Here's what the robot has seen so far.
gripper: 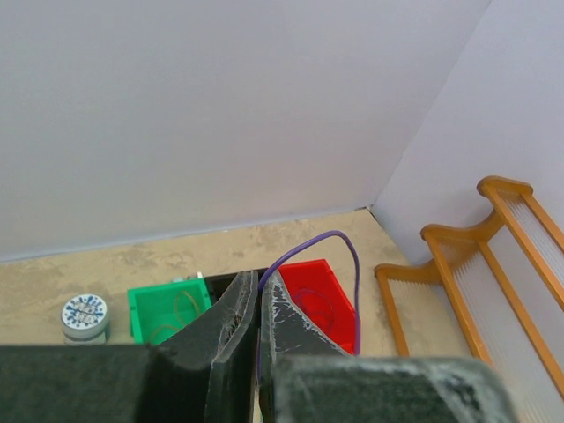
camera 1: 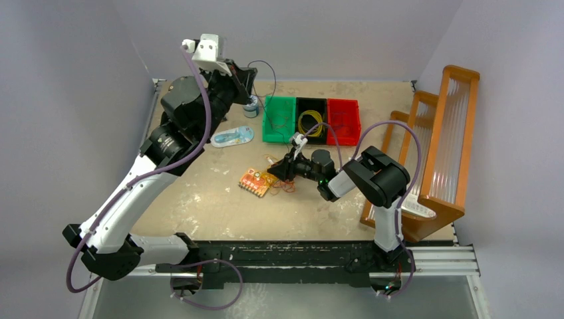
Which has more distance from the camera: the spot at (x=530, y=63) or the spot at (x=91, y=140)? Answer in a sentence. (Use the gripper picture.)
Between the spot at (x=91, y=140) and the spot at (x=530, y=63), the one lying at greater depth is the spot at (x=530, y=63).
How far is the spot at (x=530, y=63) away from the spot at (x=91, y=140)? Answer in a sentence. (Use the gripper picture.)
The distance separating the spot at (x=530, y=63) and the spot at (x=91, y=140) is roughly 75.2 cm.
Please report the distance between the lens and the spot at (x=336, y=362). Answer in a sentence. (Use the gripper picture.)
The depth at the spot at (x=336, y=362) is 3.2 cm.
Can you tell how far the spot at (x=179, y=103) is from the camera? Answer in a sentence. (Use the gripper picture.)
In camera coordinates, the spot at (x=179, y=103) has a depth of 58.0 cm.
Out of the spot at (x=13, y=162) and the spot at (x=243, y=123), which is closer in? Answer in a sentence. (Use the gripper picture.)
Between the spot at (x=13, y=162) and the spot at (x=243, y=123), the one more in the foreground is the spot at (x=13, y=162).
